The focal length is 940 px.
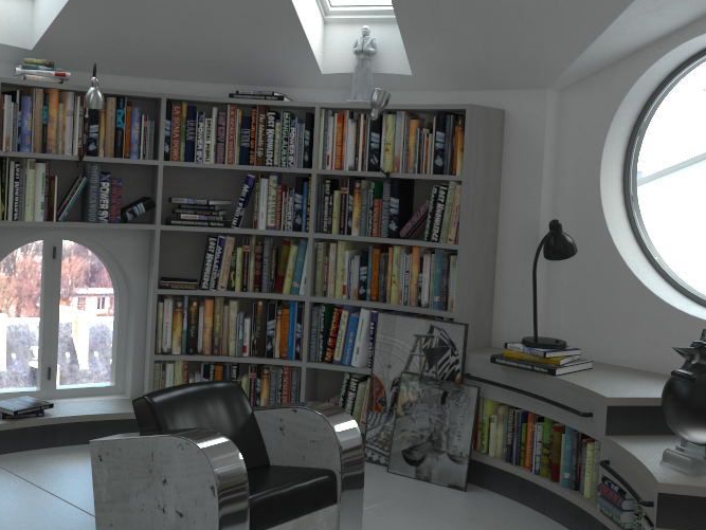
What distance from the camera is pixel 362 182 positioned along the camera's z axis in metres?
5.52

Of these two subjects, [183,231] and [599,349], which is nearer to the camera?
[599,349]

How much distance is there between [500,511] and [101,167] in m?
3.03

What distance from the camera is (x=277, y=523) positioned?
11.5ft

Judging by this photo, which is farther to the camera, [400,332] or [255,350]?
[255,350]

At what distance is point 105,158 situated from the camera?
5347mm

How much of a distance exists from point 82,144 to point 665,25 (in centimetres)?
321

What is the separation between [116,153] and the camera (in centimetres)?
540

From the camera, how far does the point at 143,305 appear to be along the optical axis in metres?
5.86

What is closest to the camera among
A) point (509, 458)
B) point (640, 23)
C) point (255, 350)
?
point (640, 23)

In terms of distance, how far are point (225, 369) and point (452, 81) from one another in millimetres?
2186

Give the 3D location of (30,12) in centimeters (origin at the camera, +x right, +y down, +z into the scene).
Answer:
(-183, -143, 524)

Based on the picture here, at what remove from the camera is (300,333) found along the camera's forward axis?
5660 mm

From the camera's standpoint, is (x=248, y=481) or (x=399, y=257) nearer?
(x=248, y=481)

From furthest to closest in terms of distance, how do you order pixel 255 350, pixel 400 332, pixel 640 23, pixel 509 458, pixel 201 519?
pixel 255 350 → pixel 400 332 → pixel 509 458 → pixel 640 23 → pixel 201 519

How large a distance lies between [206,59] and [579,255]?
2.48 metres

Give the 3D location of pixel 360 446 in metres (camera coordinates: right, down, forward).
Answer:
(0.03, 0.74, 3.86)

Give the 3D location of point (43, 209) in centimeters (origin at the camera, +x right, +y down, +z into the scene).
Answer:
(-174, -31, 526)

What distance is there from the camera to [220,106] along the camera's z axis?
5811mm

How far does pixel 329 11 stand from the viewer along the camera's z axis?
560 centimetres

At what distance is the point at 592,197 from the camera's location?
511cm

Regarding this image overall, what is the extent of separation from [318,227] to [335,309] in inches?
19.5

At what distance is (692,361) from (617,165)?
5.73 ft
